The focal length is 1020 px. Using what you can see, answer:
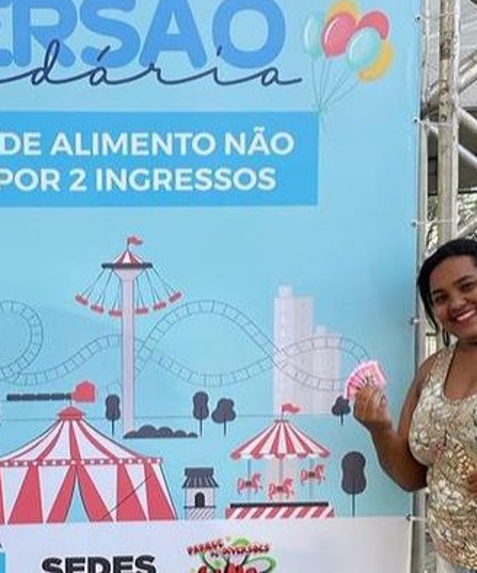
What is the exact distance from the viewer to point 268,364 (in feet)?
10.5

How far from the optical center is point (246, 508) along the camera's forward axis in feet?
10.5

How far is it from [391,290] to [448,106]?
59 centimetres

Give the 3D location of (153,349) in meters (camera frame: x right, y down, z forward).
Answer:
(-0.26, 0.20, 3.14)

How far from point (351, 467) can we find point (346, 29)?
136 cm

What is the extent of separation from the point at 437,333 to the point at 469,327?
850 millimetres

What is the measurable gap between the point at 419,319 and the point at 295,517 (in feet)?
2.41

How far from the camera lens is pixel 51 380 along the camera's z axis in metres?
3.09

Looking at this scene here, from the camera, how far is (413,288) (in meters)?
3.29

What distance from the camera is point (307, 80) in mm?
3218

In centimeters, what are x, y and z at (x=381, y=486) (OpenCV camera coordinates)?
(45, 64, 328)

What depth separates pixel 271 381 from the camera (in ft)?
10.5

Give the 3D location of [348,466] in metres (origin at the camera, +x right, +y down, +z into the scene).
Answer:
(0.35, 0.57, 3.27)

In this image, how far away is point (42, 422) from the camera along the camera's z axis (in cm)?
309

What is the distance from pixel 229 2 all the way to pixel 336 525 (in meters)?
1.66

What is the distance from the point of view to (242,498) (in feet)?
10.5

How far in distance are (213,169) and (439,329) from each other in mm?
941

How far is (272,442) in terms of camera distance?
3214 mm
